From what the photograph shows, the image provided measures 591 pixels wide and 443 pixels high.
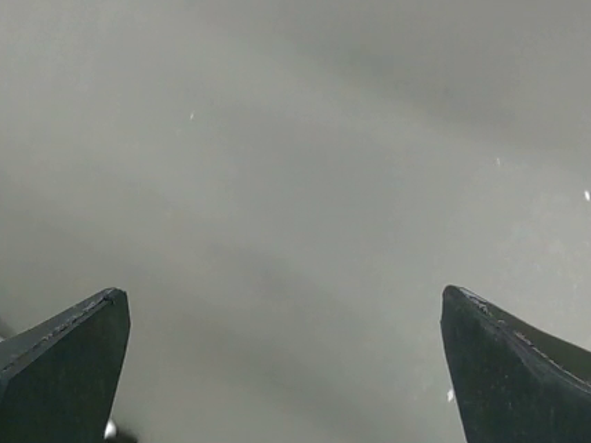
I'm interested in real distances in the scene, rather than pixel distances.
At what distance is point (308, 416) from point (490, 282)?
0.455 feet

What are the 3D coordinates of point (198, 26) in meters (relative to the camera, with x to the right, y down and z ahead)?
(-0.059, -0.117, 0.325)

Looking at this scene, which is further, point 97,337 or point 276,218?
point 276,218

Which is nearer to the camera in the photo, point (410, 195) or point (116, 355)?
point (116, 355)

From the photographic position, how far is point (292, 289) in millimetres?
328

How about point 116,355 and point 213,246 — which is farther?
point 213,246

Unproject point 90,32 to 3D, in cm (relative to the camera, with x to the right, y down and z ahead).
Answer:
(-13.4, -12.3, 34.8)

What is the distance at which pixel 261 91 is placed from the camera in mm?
317

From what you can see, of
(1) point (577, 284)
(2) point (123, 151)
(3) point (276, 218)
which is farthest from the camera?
(2) point (123, 151)

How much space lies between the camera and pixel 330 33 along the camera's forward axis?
0.988 feet

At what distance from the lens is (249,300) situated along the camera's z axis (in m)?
0.337

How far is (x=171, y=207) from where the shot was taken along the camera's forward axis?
346 mm

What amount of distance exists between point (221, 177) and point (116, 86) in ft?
0.308

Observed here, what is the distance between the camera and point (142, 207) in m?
0.353

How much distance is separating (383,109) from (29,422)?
0.246 m

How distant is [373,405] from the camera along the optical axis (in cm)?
32.1

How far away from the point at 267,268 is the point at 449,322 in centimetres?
19.7

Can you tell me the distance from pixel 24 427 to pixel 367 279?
23.9 cm

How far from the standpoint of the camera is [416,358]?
0.309 m

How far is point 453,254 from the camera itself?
29.6 centimetres

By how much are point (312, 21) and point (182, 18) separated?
82mm

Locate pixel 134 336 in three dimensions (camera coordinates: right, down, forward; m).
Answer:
(-0.112, 0.079, 0.368)

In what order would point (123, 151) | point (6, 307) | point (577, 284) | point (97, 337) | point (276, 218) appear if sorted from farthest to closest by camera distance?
point (6, 307) → point (123, 151) → point (276, 218) → point (577, 284) → point (97, 337)
